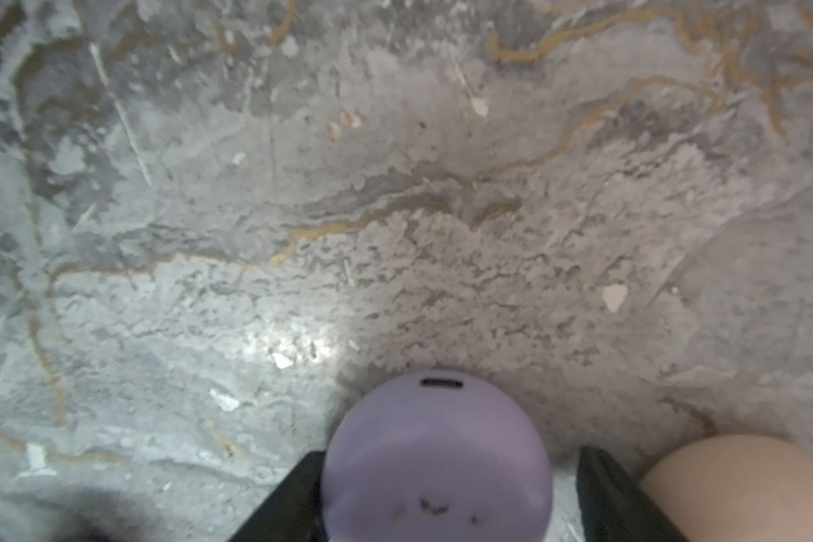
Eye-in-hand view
To get my fingers lined up with the lilac case at (437, 485), which way and how far do I move sideways? Reply in plain English. Answer: I need to move sideways to line up with the lilac case at (437, 485), and the move is 0.2 inches left.
To get my fingers lined up with the pale pink case at (764, 514), which way and how far do I move sideways? Reply in plain English. Answer: I need to move sideways to line up with the pale pink case at (764, 514), and the move is 2.3 inches right.
